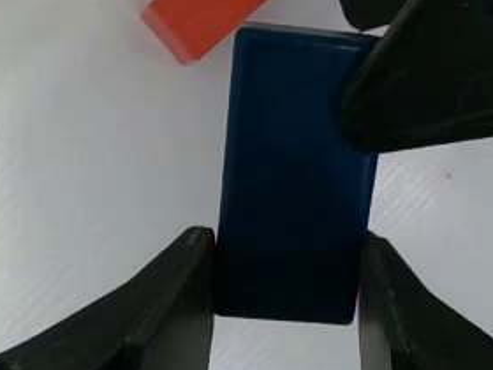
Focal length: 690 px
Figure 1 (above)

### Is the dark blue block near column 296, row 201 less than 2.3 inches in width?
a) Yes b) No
a) Yes

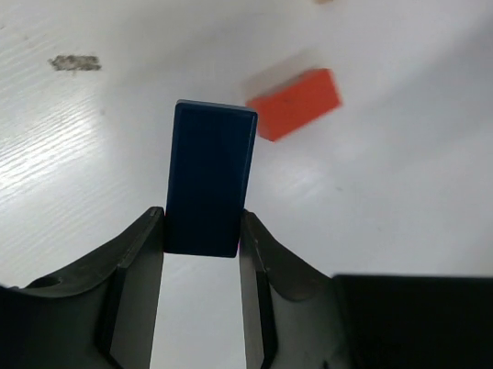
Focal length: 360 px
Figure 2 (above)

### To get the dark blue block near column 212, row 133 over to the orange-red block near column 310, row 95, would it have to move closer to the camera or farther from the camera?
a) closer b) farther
b) farther

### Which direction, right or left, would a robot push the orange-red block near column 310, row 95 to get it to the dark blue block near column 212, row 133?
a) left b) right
a) left

